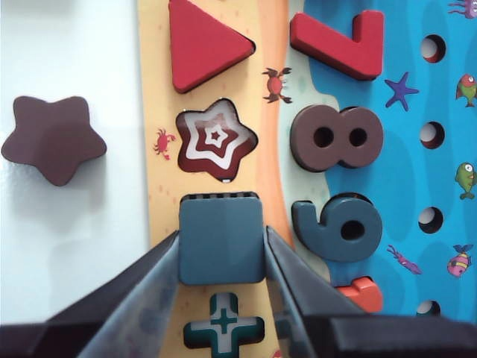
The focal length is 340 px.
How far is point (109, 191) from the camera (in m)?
0.139
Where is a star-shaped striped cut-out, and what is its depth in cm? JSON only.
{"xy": [215, 140], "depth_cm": 14.5}
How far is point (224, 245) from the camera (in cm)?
11.9
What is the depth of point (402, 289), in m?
0.158
